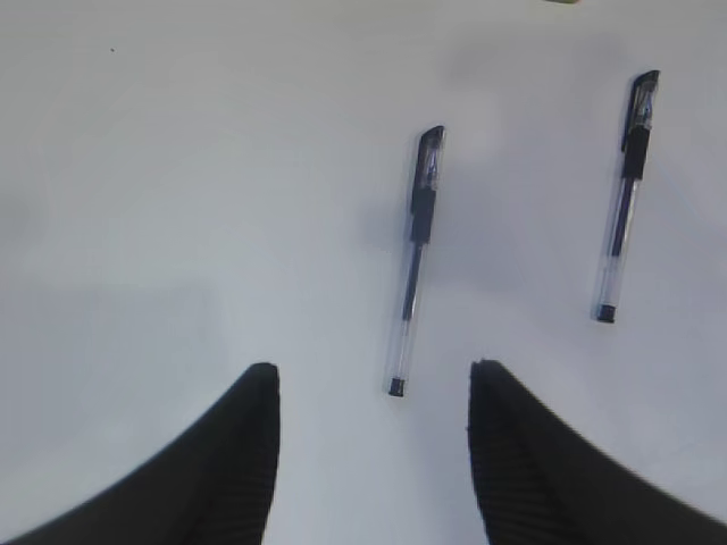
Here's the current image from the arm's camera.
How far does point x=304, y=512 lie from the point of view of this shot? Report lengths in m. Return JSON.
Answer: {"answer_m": 0.282}
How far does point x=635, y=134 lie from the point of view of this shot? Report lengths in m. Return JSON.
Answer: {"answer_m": 0.321}
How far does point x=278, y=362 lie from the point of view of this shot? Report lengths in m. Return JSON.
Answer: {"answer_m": 0.296}
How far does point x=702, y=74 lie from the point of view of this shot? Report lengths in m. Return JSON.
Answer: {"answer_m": 0.336}
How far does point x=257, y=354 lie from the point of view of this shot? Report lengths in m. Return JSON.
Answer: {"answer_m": 0.296}
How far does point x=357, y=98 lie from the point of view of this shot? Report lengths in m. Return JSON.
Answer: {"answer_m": 0.326}
